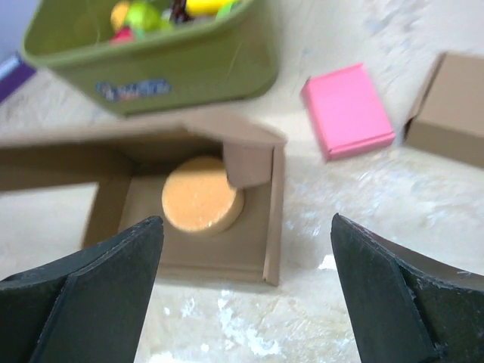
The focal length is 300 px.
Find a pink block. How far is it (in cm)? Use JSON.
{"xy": [352, 125], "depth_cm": 38.5}
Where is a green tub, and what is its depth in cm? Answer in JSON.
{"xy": [224, 58], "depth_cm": 38.6}
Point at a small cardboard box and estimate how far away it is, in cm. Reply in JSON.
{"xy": [446, 120], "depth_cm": 31.7}
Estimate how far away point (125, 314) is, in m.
0.10
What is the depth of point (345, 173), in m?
0.39
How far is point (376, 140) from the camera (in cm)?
37.0
